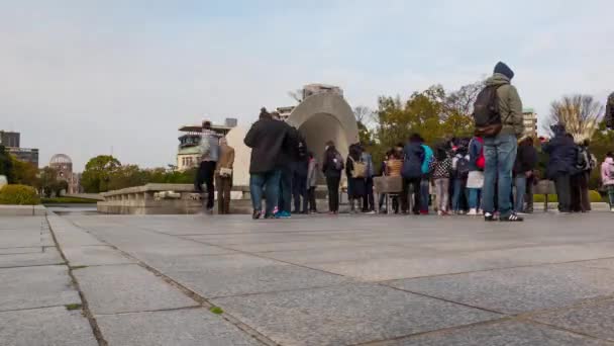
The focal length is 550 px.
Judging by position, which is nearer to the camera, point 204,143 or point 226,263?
point 226,263

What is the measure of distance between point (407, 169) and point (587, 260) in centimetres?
870

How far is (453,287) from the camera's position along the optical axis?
247cm

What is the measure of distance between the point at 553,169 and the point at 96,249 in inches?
444

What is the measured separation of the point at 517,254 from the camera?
372cm

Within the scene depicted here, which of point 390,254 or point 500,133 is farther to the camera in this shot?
point 500,133

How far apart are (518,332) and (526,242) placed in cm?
317

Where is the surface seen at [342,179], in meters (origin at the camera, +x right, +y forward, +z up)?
(1.60, 24.59, -0.29)

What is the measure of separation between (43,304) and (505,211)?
23.4 feet

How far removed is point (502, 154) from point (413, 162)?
4187mm

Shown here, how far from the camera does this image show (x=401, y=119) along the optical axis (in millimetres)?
38969

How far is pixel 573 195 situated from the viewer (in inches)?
543

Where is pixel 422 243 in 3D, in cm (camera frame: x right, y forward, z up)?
(98, 467, -59)

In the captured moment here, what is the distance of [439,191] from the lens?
1223 cm

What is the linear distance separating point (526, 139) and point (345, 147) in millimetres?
10259

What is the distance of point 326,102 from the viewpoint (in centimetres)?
2031

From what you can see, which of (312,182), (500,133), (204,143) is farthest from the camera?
(312,182)

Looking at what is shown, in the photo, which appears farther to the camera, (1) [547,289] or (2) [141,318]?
(1) [547,289]

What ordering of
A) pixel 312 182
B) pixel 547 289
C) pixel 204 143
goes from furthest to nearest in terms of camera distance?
1. pixel 312 182
2. pixel 204 143
3. pixel 547 289

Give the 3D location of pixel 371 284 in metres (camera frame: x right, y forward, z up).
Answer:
(0.30, 2.56, -0.52)

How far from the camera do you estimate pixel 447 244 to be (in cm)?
453

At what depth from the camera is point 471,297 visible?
2238mm

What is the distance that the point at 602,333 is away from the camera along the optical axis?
1691 mm
